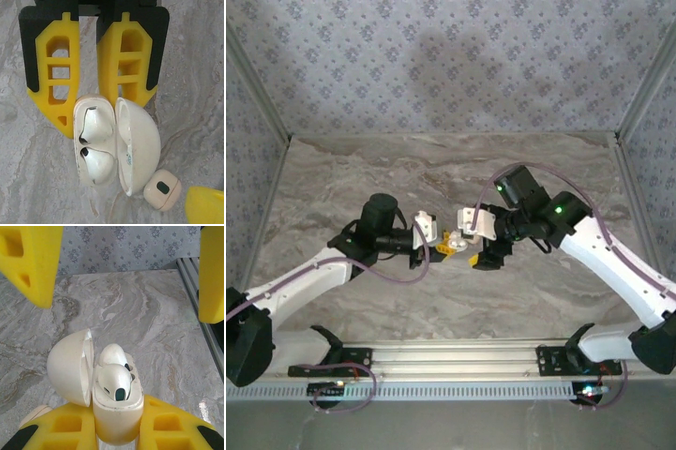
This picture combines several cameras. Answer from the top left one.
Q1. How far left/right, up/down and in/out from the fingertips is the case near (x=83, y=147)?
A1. You'd move 0.4 centimetres to the left, 0.6 centimetres up and 2.7 centimetres forward.

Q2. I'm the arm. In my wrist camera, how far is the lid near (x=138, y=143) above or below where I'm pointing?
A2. Roughly 1.9 centimetres up.

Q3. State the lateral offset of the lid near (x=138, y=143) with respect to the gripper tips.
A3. That's 2.0 centimetres to the right.

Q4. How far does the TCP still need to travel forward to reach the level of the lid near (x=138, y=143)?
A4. 1.2 centimetres forward.

